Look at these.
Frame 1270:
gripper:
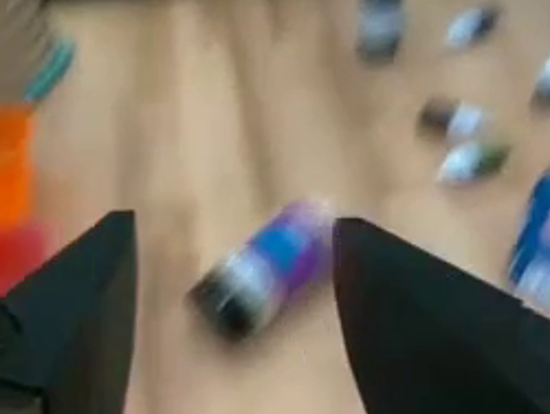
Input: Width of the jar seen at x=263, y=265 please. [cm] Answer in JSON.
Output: {"result_cm": 4.8}
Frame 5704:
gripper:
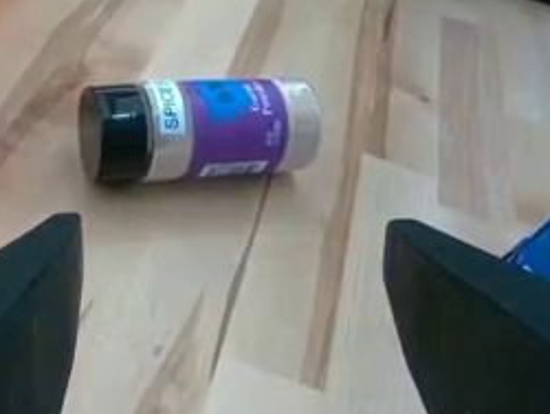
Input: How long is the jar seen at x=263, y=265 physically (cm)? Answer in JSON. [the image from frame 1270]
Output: {"result_cm": 10.4}
